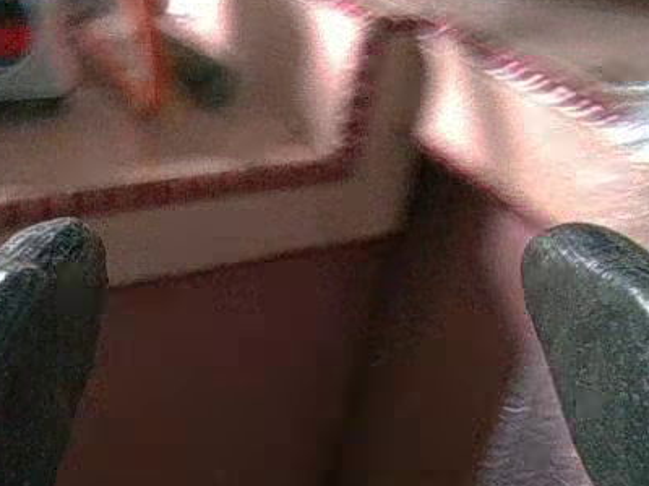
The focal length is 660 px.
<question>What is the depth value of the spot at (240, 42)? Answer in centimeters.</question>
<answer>~52.8 cm</answer>
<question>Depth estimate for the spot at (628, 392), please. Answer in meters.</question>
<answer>~0.077 m</answer>
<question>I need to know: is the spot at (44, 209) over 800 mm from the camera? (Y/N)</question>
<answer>N</answer>
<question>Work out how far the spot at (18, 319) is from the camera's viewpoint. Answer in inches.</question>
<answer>~2.6 in</answer>
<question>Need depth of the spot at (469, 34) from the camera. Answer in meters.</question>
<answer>~0.409 m</answer>
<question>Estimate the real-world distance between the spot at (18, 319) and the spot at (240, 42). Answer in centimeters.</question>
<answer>~49.4 cm</answer>
